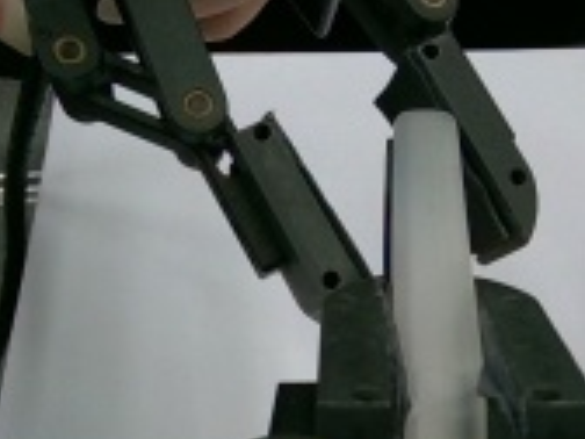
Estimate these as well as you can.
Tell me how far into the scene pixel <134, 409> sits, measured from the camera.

30.4 centimeters.

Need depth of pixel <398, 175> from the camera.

12.5 centimeters.

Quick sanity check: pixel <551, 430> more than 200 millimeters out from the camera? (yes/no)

No.

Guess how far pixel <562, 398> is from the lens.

7.3 centimeters.

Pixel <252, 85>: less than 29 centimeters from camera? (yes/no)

No.

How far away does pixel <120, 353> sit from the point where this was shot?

32.5 centimeters.

